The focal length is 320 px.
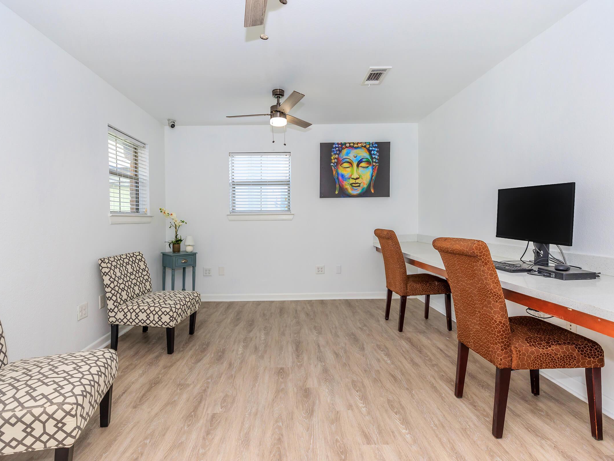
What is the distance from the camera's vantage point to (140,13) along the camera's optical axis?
1878mm

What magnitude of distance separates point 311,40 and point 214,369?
246cm

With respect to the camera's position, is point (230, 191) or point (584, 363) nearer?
point (584, 363)

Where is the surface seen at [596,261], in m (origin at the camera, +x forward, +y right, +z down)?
(1.87, 1.67, 0.18)

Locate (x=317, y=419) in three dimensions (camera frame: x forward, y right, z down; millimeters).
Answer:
(1769, 58, 1052)

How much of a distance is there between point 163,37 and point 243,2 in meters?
0.69

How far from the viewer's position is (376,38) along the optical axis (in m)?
2.19

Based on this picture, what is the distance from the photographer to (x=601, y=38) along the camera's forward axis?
1834mm

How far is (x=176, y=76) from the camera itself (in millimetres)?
2695

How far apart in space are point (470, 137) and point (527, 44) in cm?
87

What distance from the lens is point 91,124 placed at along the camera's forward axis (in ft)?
8.59

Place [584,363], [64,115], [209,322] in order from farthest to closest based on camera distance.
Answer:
[209,322], [64,115], [584,363]

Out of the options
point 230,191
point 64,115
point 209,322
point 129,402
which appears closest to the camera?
point 129,402

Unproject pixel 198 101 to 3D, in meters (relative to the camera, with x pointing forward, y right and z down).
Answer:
(3.29, -1.14, -1.35)

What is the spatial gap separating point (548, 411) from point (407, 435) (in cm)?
88

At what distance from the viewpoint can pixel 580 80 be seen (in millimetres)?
1964

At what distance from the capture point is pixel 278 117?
9.51ft

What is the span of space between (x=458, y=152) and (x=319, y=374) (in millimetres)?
2553

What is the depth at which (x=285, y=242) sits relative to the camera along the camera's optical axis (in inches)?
168

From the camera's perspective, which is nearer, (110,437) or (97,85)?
(110,437)

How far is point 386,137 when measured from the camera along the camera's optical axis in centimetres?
427

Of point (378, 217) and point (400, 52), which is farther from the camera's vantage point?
point (378, 217)

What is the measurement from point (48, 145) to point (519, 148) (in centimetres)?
340
